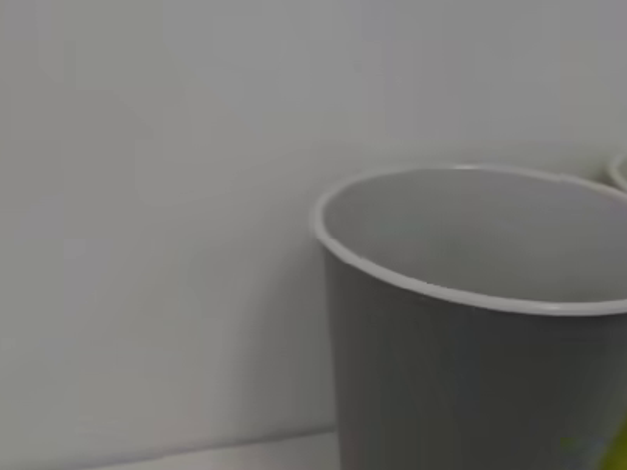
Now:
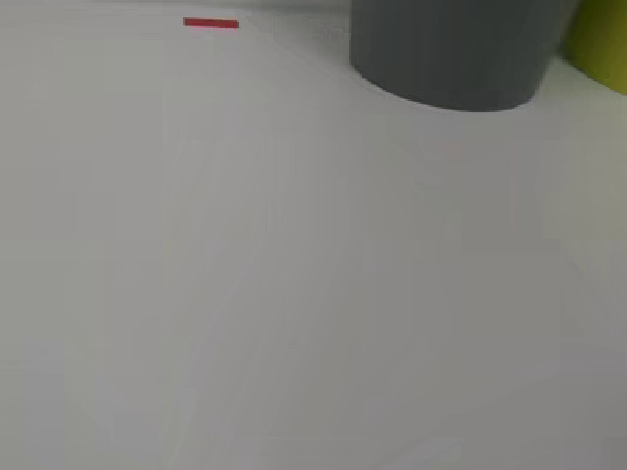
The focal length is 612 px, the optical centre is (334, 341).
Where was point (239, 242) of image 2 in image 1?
out of view
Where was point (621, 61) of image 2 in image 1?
out of view
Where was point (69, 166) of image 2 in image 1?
out of view
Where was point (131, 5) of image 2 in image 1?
out of view
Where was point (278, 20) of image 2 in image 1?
[261, 464]
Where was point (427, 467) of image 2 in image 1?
out of view
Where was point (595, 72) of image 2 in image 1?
out of view
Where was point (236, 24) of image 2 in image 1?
out of view
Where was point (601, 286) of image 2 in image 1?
out of view
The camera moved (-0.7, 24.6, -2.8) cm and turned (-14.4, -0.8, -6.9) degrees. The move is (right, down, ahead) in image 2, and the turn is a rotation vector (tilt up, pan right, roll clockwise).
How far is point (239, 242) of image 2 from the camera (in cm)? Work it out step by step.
Same point in image 1: out of view, so can't triangulate
Depth by eye ≈ 31.7 cm
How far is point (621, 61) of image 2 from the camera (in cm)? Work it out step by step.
Same point in image 1: out of view, so can't triangulate
Depth by eye ≈ 49.5 cm
